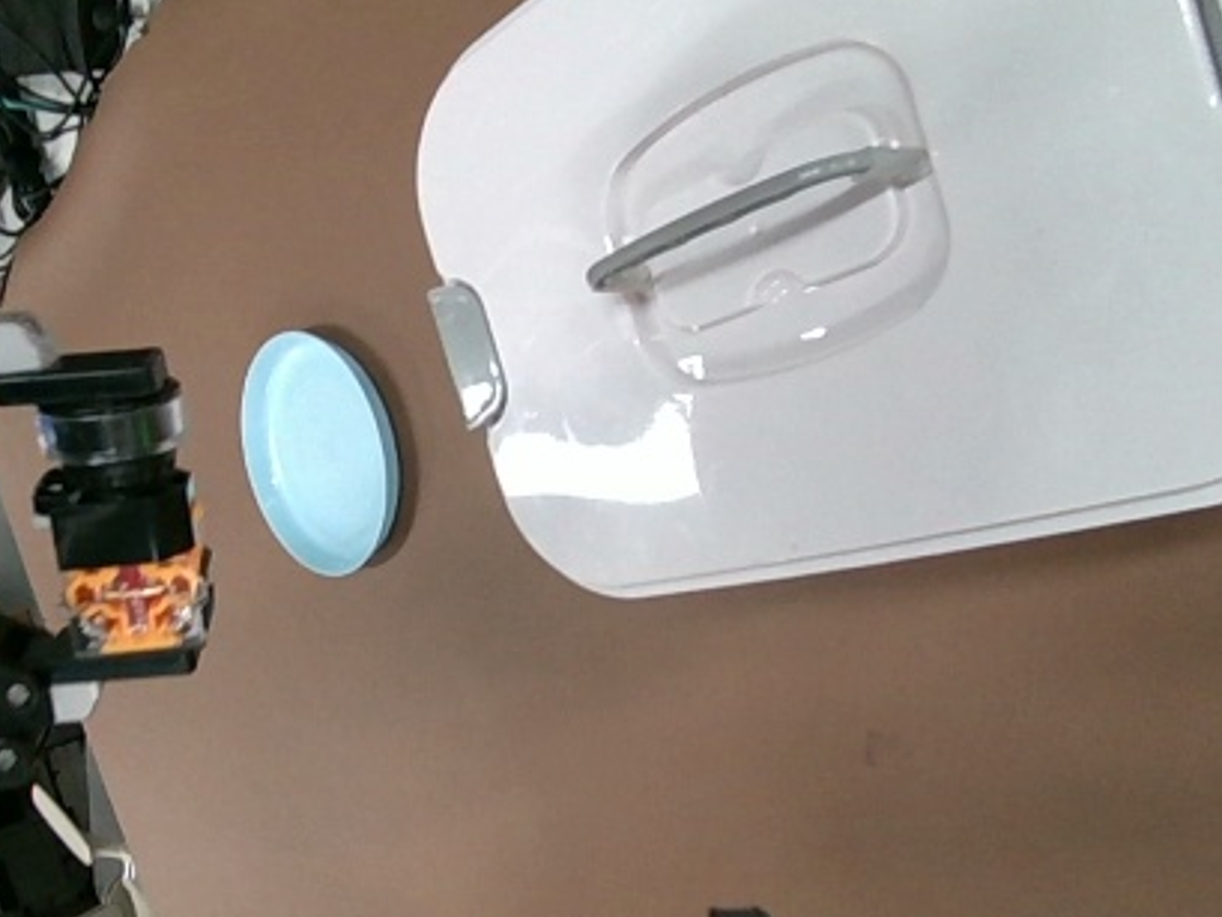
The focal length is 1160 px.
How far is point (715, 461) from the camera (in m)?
0.427
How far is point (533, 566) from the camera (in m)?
0.740
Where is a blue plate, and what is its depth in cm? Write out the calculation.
Pixel: (321, 440)
Endpoints: (286, 332), (354, 571)
Size in pixels = √((354 - 286)² + (571 - 332)²) = 248 px
Actual size ≈ 18.5 cm
Distance = focal length · actual size / size in pixels = 1160 · 18.5 / 248 = 86.5 cm
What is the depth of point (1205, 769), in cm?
46.4
